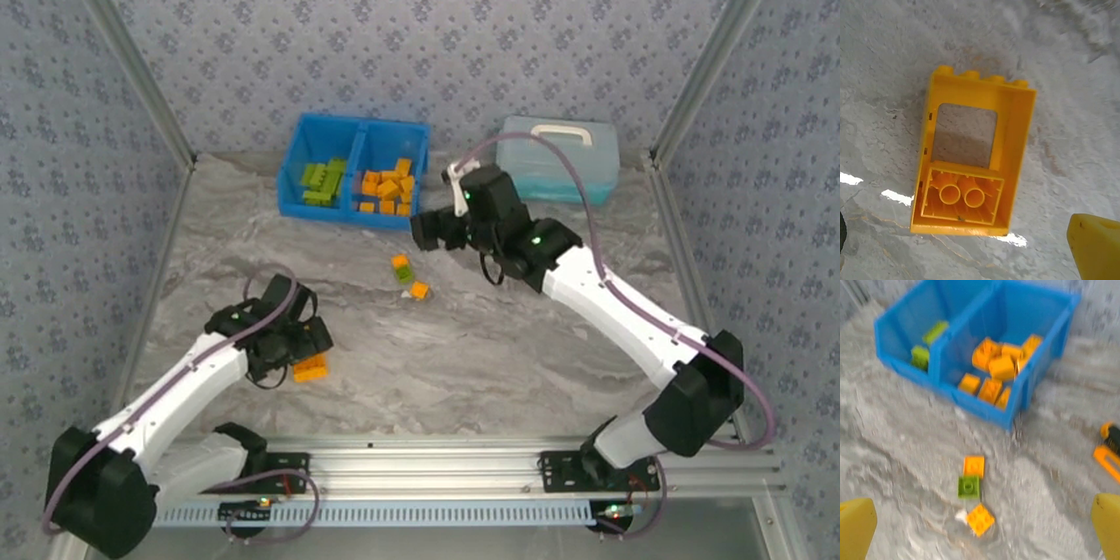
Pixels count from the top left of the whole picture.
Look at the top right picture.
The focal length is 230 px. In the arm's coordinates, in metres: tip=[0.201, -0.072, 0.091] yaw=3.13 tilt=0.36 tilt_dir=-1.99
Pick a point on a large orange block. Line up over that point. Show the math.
Large orange block: pixel (961, 201)
Where the gripper would land: (941, 187)
Offset right in the image ≈ 0.014 m
Offset up in the image ≈ -0.013 m
Image right, in the arm's axes = (cos(yaw), sin(yaw)) = (cos(3.13), sin(3.13)) = (-1.000, 0.012)
Image up, in the arm's axes = (-sin(yaw), cos(yaw)) = (-0.012, -1.000)
Move = offset right × image right + offset up × image up = 0.014 × (-1.000, 0.012) + (-0.013) × (-0.012, -1.000) = (-0.014, 0.013) m
New position = tip + move = (0.201, -0.072) + (-0.014, 0.013) = (0.187, -0.059) m
Distance to move = √((-0.014)² + 0.013²) = 0.019 m
Lined up already (within 0.02 m)? 0.019 < 0.02, so yes
